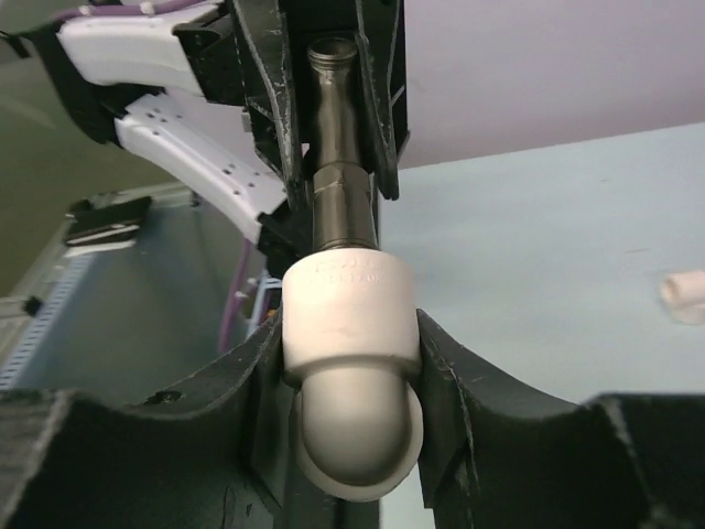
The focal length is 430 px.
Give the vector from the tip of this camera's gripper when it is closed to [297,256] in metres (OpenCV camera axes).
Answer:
(-0.061, -0.028, 0.300)

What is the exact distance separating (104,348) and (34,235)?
97.2 cm

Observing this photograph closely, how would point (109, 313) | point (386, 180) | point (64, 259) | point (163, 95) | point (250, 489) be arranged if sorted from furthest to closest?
point (64, 259)
point (109, 313)
point (163, 95)
point (386, 180)
point (250, 489)

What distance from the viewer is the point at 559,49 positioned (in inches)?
24.43

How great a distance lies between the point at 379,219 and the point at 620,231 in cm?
31.7

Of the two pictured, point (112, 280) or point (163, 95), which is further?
point (112, 280)

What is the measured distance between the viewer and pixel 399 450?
0.097 m

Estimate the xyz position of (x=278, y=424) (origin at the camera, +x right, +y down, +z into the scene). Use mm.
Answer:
(-18, 36, 99)

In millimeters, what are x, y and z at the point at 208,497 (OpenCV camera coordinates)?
(-22, 34, 62)

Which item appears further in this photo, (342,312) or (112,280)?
(112,280)

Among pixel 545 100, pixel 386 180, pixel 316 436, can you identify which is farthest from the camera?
pixel 545 100

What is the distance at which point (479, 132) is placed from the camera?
719 millimetres

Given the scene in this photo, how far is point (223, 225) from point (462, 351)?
67.3 centimetres

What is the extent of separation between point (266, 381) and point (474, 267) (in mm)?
486

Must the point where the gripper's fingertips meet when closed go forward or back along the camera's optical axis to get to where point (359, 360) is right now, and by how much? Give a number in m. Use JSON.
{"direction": "back", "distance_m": 0.048}

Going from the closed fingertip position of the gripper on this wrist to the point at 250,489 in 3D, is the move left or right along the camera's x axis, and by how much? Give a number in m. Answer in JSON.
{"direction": "left", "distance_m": 0.017}

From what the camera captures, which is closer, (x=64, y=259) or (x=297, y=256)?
(x=297, y=256)

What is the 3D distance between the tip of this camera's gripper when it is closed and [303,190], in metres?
0.048

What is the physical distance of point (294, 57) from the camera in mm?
167

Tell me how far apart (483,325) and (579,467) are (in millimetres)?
464

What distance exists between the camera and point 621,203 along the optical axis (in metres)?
0.561

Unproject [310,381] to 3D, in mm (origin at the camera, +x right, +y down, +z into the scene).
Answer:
(-11, 28, 103)

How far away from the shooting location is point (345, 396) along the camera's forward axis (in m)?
0.098

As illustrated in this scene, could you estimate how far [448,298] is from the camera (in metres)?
0.519

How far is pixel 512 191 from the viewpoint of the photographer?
2.042ft

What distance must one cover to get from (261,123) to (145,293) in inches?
20.85

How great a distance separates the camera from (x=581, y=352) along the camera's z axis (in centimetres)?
43.5
